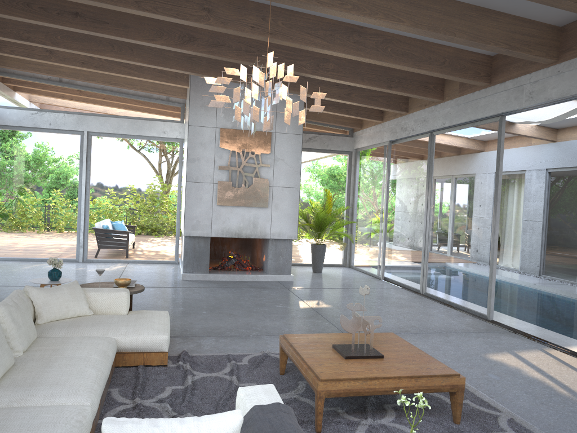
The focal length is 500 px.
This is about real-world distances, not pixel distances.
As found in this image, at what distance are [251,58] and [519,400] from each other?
5.35 meters

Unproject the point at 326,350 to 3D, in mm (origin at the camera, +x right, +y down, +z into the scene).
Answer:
(287, 1015, 3773)

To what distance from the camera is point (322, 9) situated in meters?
4.89

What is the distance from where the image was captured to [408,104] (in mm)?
8886

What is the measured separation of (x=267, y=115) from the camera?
10.9 ft

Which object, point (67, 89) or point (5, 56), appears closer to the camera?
point (5, 56)

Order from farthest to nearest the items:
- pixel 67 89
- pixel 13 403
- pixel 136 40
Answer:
pixel 67 89, pixel 136 40, pixel 13 403

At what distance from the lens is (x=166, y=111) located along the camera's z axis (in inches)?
417

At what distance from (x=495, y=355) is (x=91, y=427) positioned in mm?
3990

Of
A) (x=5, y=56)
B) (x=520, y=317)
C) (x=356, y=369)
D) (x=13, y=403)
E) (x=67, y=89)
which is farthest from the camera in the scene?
(x=67, y=89)

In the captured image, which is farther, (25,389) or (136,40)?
(136,40)

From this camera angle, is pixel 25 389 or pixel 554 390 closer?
pixel 25 389

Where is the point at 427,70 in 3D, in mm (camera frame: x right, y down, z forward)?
(1784, -1864, 6394)

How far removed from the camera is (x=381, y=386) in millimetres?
3239

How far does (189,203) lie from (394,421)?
6.03 metres

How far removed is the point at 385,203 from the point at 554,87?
4.60 m

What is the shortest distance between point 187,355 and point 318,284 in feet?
15.3

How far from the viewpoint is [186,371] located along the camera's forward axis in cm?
412

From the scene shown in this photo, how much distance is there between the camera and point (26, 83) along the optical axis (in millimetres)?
9934

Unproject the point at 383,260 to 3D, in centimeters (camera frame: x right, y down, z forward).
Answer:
(187, 87, 985)

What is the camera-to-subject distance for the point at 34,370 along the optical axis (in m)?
3.15

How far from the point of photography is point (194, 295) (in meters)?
7.43

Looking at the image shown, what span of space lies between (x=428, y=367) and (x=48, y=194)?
896 centimetres
